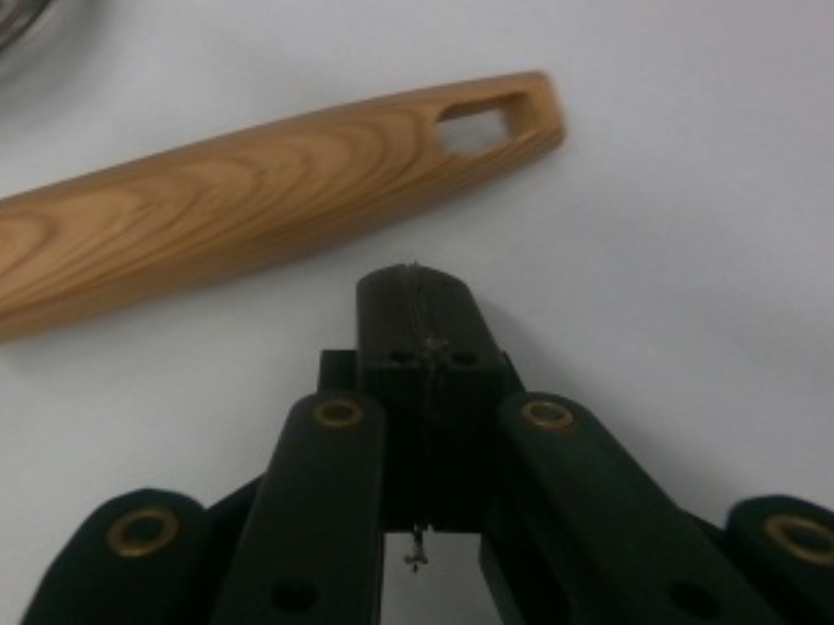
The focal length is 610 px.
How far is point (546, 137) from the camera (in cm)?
11.7
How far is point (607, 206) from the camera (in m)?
0.125
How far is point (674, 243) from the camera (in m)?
0.123
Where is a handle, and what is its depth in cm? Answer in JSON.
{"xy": [209, 209], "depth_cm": 9.4}
